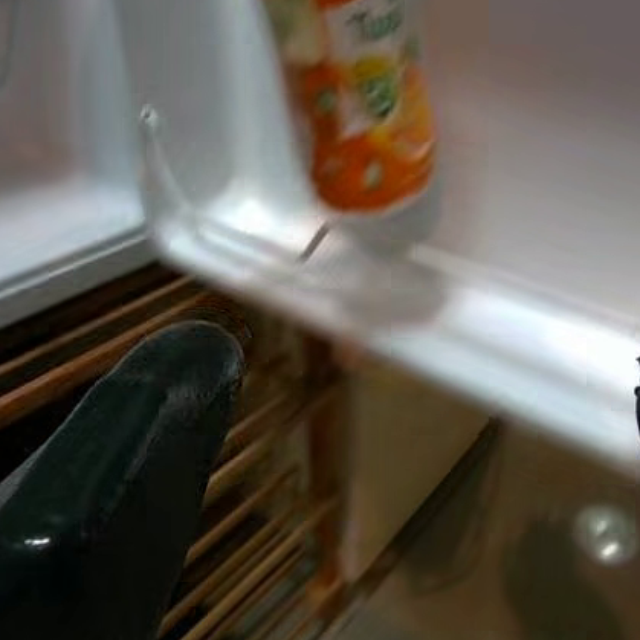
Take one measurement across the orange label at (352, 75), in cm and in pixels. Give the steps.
Actual size ≈ 5.0 cm
Edges: (287, 85), (418, 65)
Apparent size = √((418 - 287)² + (85 - 65)²) = 133 px
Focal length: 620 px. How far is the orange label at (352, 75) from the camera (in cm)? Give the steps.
Depth = focal length × actual size / apparent size = 620 × 5.0 / 133 = 23.3 cm
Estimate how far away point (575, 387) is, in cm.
25.3
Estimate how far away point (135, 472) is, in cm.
6.4
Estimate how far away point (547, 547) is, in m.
0.905
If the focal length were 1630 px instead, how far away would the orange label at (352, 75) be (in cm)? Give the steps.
Depth = focal length × actual size / apparent size = 1630 × 5.0 / 133 = 61.3 cm
